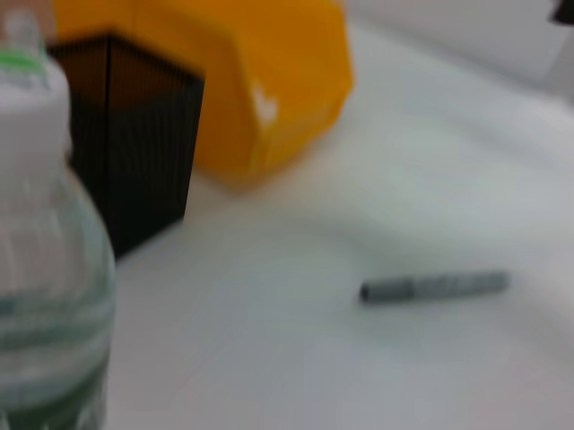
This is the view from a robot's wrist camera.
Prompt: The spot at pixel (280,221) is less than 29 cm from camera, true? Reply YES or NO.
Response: NO

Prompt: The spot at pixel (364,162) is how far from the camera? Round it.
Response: Around 56 cm

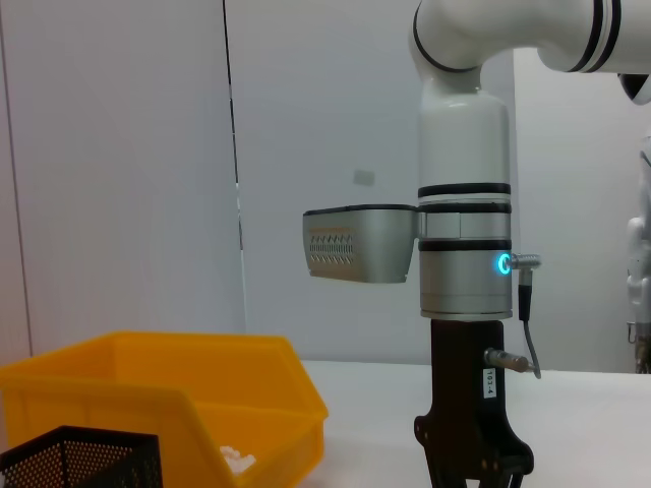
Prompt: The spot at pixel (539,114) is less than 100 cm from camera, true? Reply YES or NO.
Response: NO

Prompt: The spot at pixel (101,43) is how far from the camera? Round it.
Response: Around 65 cm

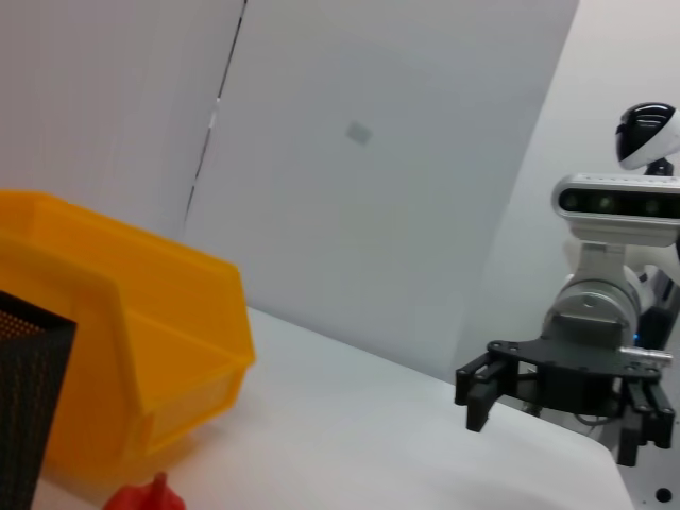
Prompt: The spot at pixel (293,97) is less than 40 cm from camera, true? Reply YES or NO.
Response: NO

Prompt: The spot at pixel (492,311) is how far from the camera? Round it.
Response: Around 223 cm

